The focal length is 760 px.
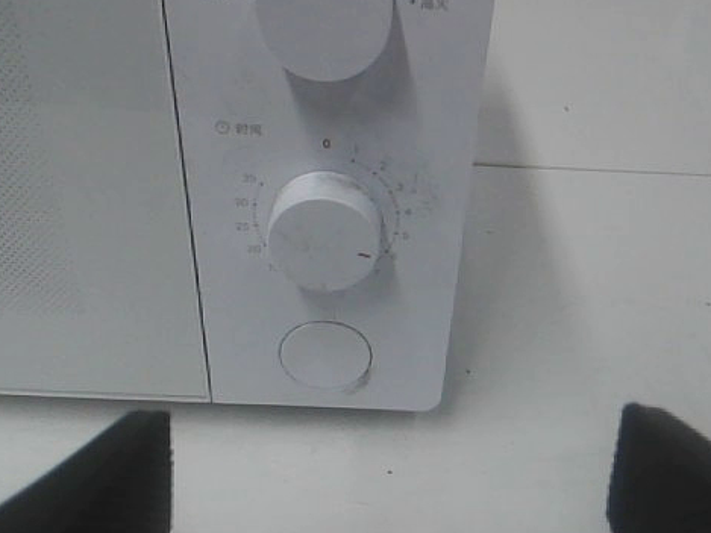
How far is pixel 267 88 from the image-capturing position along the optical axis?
0.756 ft

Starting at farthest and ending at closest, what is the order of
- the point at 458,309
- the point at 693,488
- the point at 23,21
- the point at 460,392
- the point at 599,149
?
the point at 599,149 > the point at 458,309 > the point at 460,392 > the point at 23,21 > the point at 693,488

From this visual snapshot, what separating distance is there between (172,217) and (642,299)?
0.266 metres

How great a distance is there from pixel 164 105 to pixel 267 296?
7.7 cm

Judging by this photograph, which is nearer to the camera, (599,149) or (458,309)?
(458,309)

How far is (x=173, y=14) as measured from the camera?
0.219 meters

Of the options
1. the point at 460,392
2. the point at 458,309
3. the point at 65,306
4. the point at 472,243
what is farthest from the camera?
the point at 472,243

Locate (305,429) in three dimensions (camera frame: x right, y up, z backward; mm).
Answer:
(-21, -69, -323)

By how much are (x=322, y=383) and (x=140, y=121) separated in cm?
12.1

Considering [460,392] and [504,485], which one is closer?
[504,485]

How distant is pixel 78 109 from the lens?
0.239 m

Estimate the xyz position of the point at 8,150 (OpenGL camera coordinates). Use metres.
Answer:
(-0.110, 0.037, -0.248)

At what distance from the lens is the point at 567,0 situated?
829 millimetres

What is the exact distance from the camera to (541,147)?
21.45 inches

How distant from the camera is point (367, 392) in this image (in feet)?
0.995

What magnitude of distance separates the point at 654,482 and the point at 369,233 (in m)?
0.148

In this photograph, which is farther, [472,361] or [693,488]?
[472,361]

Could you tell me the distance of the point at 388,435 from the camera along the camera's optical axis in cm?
32.1

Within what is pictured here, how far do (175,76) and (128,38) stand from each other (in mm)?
16

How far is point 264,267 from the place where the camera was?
0.881 ft

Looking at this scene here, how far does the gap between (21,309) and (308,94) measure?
0.139 metres

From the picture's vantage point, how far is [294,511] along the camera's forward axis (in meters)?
0.289

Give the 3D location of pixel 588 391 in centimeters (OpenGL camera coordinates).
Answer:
(10.8, -5.8, -34.6)
